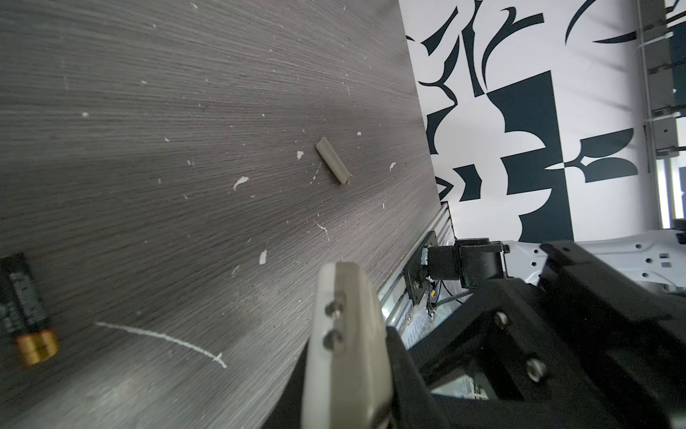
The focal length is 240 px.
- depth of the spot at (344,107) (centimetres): 33.8
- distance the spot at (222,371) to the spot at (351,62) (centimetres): 38.7
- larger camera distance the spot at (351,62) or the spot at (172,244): spot at (351,62)
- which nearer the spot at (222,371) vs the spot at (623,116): spot at (222,371)
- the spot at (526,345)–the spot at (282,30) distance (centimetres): 31.1
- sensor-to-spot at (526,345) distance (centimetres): 9.5
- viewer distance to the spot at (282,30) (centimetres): 25.5
